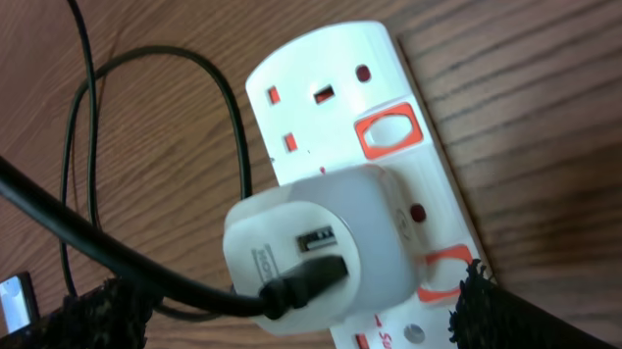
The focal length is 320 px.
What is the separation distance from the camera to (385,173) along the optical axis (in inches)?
4.07

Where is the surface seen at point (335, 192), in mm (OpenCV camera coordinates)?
(7, 5, 94)

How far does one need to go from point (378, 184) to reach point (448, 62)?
0.222 ft

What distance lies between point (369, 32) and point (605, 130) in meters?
0.086

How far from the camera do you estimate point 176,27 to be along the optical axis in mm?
200

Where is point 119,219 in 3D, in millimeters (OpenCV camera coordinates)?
(-153, 36, 251)

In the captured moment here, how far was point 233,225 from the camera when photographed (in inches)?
4.36

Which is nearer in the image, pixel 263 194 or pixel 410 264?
pixel 410 264

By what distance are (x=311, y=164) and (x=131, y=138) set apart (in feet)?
0.555

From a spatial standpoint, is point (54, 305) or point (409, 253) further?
point (54, 305)

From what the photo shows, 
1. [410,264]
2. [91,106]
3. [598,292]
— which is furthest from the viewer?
[91,106]

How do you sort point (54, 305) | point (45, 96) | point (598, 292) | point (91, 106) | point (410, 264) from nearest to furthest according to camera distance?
1. point (410, 264)
2. point (598, 292)
3. point (91, 106)
4. point (45, 96)
5. point (54, 305)

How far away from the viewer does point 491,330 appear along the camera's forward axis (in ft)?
0.266

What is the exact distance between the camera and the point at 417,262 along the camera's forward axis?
0.312 ft

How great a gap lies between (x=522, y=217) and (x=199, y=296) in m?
0.116

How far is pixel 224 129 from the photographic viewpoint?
0.188 metres

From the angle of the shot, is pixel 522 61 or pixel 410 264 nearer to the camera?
pixel 410 264

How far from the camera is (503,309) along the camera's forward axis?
75mm

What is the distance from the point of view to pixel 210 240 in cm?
20.1

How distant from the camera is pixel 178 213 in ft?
0.703

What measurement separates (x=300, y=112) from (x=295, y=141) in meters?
0.012

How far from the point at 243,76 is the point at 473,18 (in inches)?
4.50

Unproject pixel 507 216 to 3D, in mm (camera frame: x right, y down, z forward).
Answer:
(75, 16, 121)
